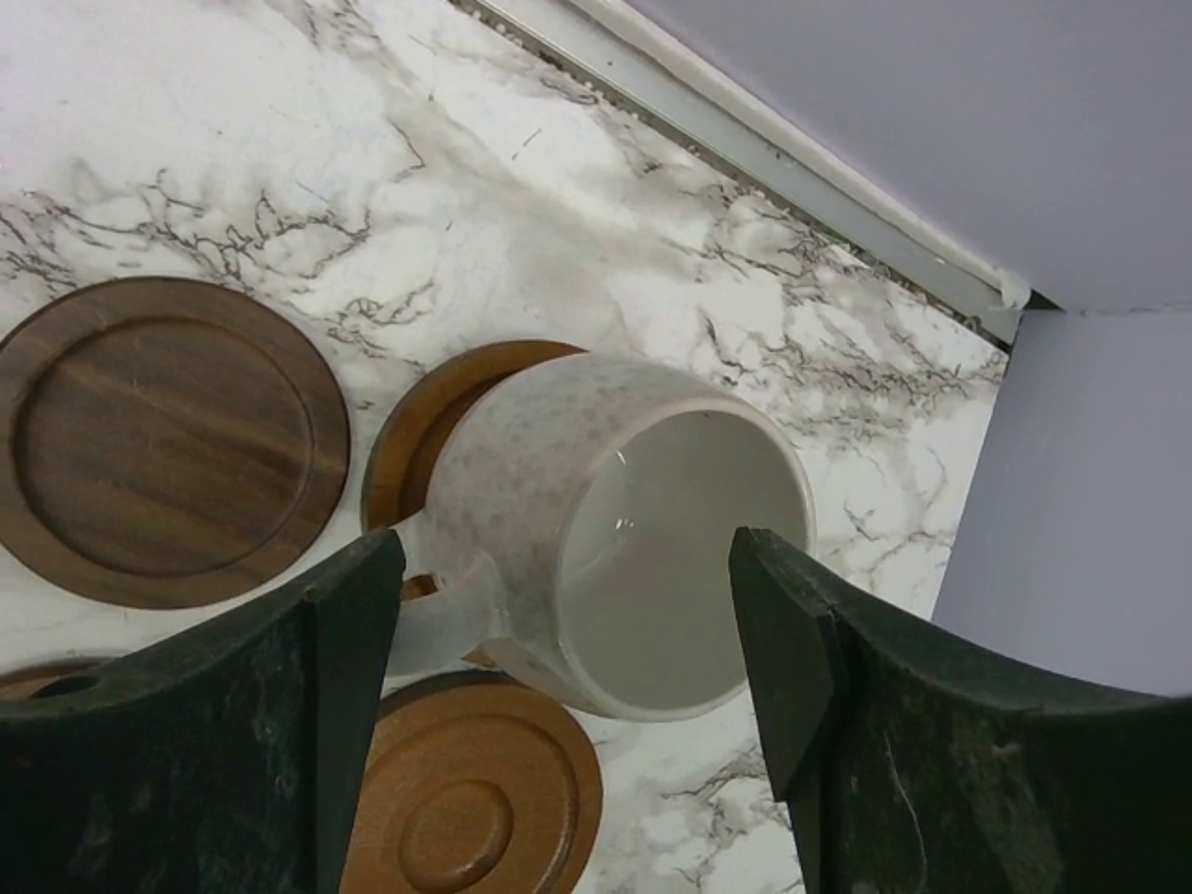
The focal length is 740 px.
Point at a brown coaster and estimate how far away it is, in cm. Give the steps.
Location: (176, 423)
Opposite edges: (175, 280), (175, 606)
Span in the image = 606 - 280 = 326 px
Physical span ≈ 8.8 cm
Depth = focal length × physical span / span in the image = 740 × 8.8 / 326 = 20.0 cm
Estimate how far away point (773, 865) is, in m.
0.336
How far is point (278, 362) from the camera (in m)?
0.205
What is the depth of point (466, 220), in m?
0.232
